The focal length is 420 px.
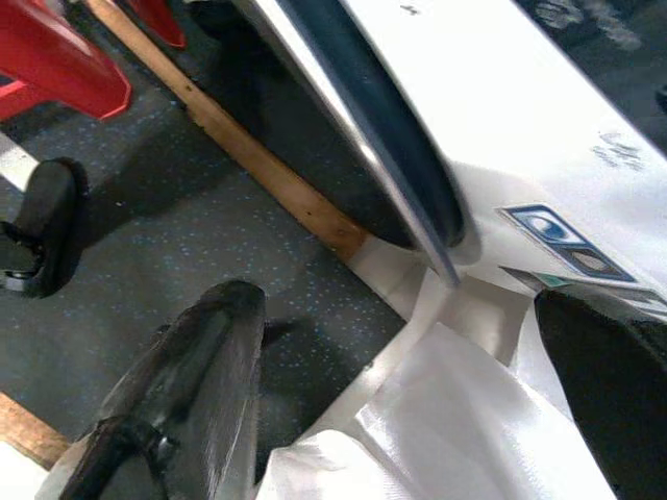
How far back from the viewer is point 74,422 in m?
0.614

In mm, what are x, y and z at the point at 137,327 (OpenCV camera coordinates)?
(-284, 118, 608)

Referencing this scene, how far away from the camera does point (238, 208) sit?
0.611 m

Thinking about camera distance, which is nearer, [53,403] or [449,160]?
[449,160]

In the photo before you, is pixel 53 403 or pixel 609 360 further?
pixel 53 403

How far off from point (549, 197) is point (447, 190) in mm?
58

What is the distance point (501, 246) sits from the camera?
20.8cm

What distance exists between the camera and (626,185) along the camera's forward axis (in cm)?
11.2

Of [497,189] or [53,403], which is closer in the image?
[497,189]

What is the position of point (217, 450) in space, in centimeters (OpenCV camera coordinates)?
(-1.9, 3.4, 6.9)

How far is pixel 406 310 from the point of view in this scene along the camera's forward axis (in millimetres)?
678

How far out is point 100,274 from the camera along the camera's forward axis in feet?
1.966

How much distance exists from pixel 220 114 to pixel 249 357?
58.9cm

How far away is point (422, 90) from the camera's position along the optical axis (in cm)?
13.9

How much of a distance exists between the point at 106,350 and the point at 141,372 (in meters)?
0.636

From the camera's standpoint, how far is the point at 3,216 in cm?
59.2

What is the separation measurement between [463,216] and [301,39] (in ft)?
0.387

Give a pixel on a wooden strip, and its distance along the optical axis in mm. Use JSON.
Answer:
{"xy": [261, 167], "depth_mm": 633}
